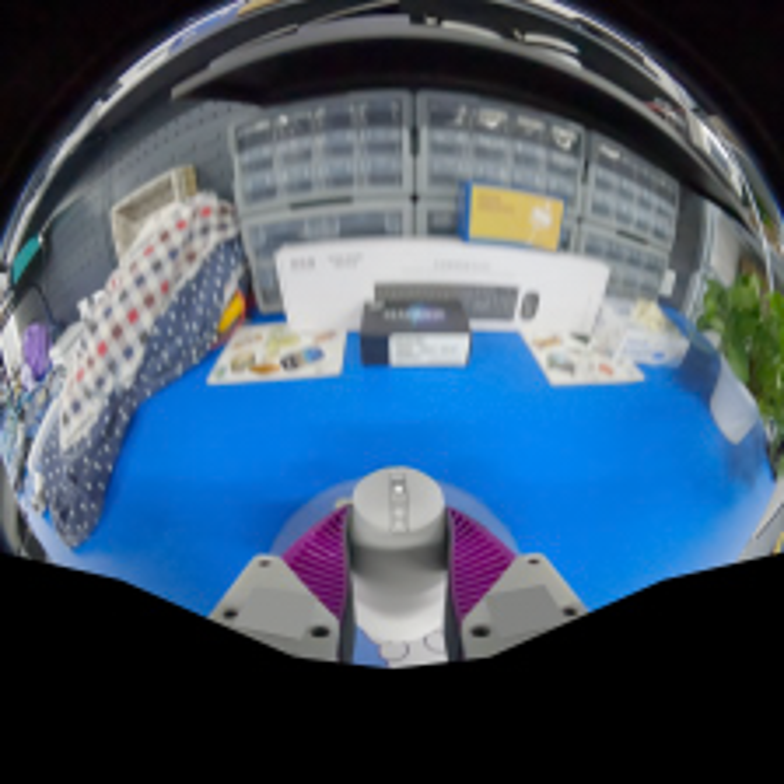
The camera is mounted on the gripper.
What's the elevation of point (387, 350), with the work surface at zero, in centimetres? 2.7 cm.
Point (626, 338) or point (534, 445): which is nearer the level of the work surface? Point (534, 445).
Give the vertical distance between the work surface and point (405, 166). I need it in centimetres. 24.9 cm.
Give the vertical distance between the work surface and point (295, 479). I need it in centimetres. 0.0 cm.
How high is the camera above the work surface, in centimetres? 25.5 cm.
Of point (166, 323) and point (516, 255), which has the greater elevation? Point (516, 255).
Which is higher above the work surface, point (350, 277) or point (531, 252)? Point (531, 252).
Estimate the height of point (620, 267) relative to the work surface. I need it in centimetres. 12.3 cm.
